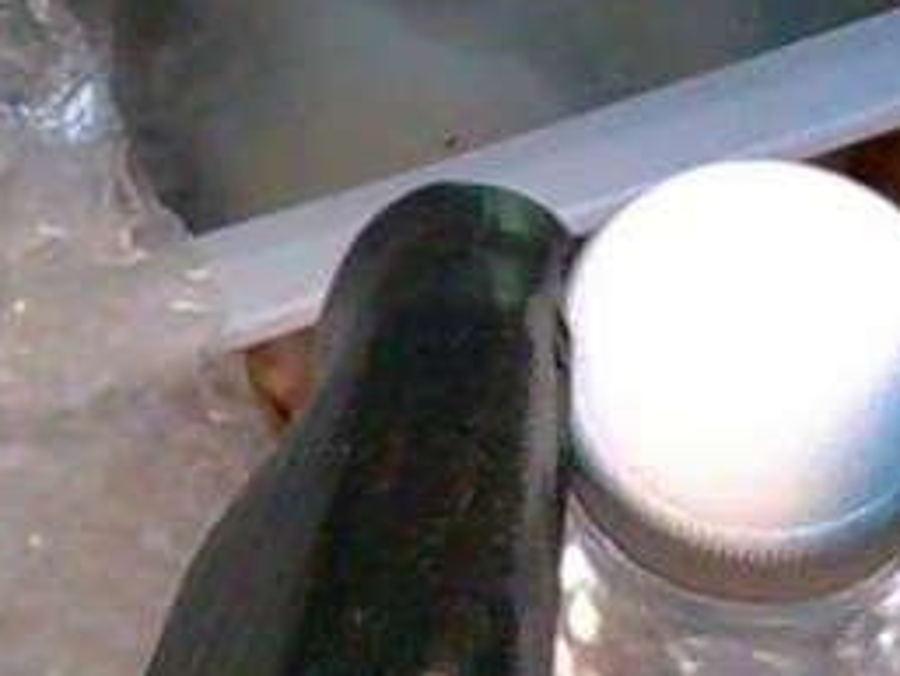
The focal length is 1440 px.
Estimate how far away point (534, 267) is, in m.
0.087
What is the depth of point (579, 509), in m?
0.088
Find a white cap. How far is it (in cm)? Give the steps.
Location: (761, 309)
Endpoints: (765, 162), (765, 597)
Apparent size = 597 - 162 = 435 px
Physical size ≈ 2.7 cm
Depth = focal length × physical size / apparent size = 1440 × 2.7 / 435 = 8.9 cm
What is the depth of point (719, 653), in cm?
10.0
